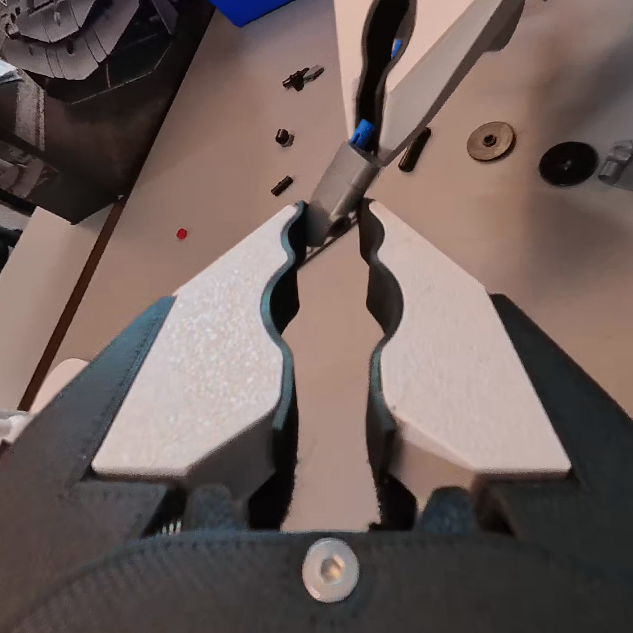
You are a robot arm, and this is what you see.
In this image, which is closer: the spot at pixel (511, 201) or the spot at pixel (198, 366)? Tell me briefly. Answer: Going with the spot at pixel (198, 366).
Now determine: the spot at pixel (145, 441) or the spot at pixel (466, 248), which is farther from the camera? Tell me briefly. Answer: The spot at pixel (466, 248) is further.
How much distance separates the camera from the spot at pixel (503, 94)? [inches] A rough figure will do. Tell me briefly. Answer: 9 inches from the camera.
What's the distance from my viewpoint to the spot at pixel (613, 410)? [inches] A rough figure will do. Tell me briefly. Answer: 3 inches.
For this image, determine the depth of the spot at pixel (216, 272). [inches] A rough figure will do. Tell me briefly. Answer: I'd estimate 4 inches.
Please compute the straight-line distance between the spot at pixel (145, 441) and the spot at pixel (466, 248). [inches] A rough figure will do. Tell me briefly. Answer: It's about 7 inches.
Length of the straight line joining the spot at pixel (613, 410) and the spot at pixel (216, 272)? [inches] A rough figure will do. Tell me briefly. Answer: Just about 3 inches.
